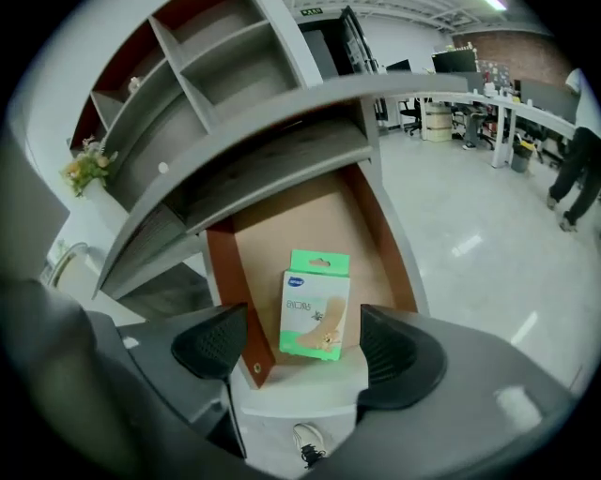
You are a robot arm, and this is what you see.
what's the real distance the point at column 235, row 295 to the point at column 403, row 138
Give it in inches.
126.9
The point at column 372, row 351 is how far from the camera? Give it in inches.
2.4
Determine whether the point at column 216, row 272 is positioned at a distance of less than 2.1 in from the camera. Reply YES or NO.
NO
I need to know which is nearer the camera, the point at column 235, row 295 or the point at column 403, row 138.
point at column 235, row 295
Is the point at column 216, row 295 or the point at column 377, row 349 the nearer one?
point at column 377, row 349
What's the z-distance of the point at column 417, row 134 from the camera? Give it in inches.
71.7
